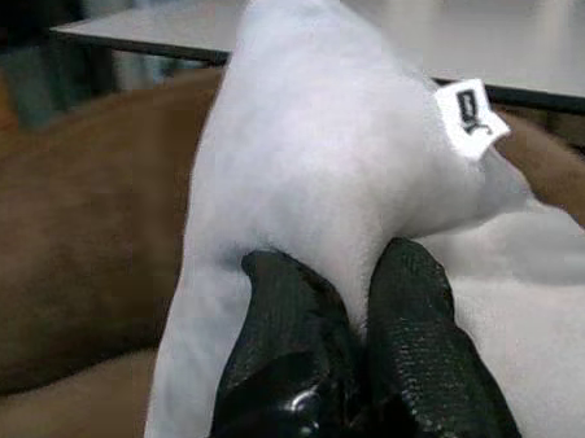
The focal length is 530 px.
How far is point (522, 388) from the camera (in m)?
0.09
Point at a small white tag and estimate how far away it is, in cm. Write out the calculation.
Location: (472, 123)
Edges: (450, 85), (487, 148)
Span in pixels = sqrt((487 - 450)**2 + (148 - 85)**2) = 73 px
Actual span ~ 1.7 cm
Depth = focal length * actual span / span in pixels = 530 * 1.7 / 73 = 12.3 cm
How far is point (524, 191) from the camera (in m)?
0.14
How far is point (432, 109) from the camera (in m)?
0.11
